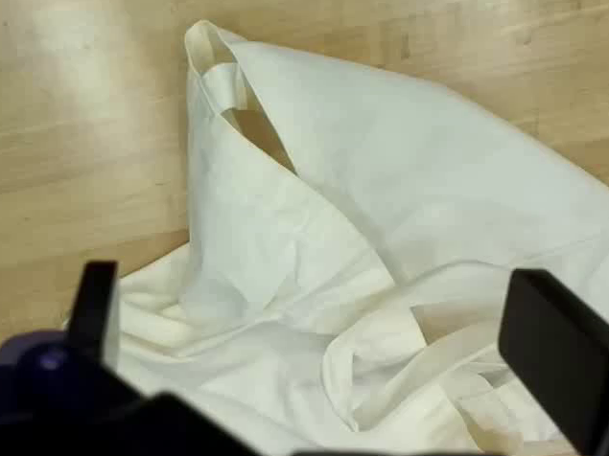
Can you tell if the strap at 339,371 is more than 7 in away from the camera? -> Yep
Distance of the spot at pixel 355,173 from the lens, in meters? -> 0.43 m
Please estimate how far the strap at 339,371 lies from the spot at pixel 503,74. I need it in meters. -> 0.21 m
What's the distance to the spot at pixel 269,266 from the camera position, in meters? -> 0.40 m
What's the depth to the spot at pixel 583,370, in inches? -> 6 in
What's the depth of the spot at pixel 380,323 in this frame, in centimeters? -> 43 cm
